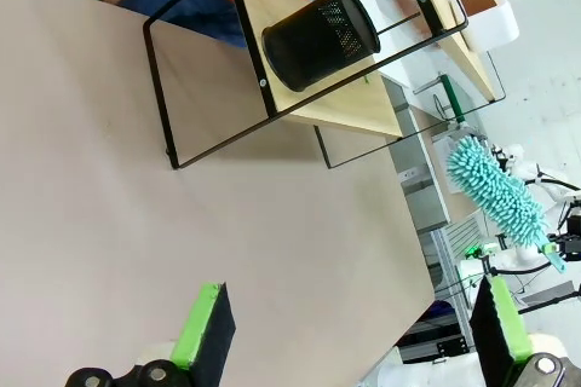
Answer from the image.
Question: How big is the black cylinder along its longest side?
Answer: 108 mm

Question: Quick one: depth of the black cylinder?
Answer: 400 mm

